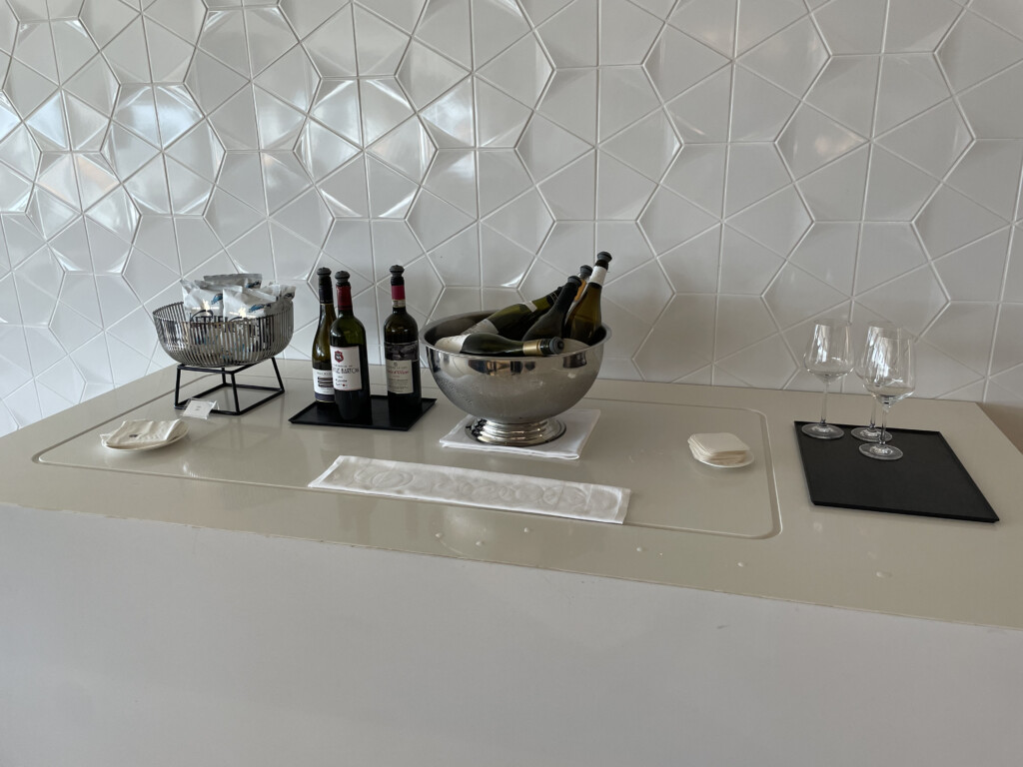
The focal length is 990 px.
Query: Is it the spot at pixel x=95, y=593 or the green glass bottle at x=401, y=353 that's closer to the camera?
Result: The spot at pixel x=95, y=593.
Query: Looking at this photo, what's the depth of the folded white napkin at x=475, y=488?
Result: 176 centimeters.
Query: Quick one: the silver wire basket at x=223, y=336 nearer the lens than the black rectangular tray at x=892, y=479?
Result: No.
